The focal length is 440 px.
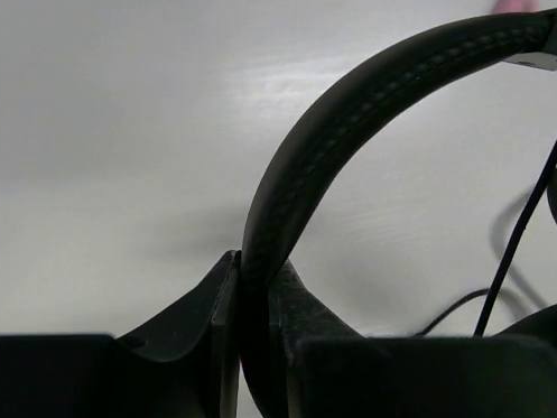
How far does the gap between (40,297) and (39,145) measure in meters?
0.11

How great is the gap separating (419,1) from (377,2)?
3.3 centimetres

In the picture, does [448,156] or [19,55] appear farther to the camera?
[448,156]

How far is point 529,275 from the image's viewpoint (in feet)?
1.15

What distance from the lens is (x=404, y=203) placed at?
13.16 inches

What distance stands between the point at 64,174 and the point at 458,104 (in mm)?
294

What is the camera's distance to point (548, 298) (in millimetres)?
355

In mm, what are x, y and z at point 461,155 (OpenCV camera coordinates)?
(141, -41, 339)

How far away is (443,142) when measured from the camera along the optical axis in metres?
0.34

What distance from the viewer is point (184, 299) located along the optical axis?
0.327 feet

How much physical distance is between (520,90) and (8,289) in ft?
1.33

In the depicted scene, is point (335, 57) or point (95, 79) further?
point (335, 57)

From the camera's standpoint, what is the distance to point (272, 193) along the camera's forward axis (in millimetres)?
108

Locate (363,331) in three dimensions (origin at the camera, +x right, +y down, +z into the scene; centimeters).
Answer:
(6.5, 9.3, 33.4)

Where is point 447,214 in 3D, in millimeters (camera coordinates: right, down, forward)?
(131, 4, 339)

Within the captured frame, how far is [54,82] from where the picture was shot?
0.30m

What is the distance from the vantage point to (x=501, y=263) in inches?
13.49

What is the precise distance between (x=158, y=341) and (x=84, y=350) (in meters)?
0.04

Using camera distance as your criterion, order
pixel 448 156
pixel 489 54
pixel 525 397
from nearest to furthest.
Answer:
pixel 525 397 < pixel 489 54 < pixel 448 156

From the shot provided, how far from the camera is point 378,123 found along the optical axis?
0.10 meters

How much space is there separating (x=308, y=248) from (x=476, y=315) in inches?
5.80

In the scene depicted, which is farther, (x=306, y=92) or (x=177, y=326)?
(x=306, y=92)

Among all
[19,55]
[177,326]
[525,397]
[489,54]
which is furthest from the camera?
[19,55]
